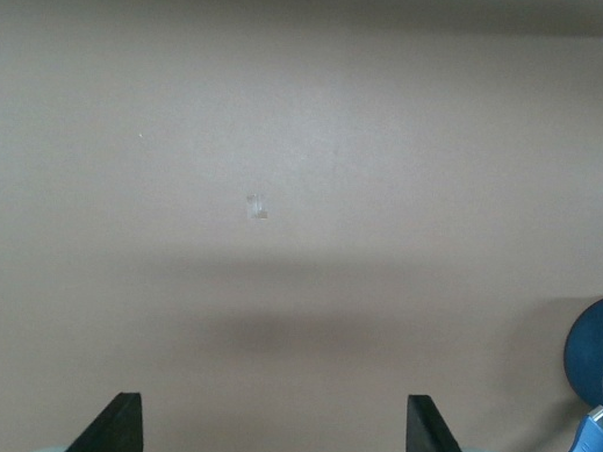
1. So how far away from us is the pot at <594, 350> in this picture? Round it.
51 cm
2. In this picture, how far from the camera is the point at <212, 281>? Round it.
55 cm
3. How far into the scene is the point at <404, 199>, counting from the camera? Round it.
55 cm
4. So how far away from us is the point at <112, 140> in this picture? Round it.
53 cm
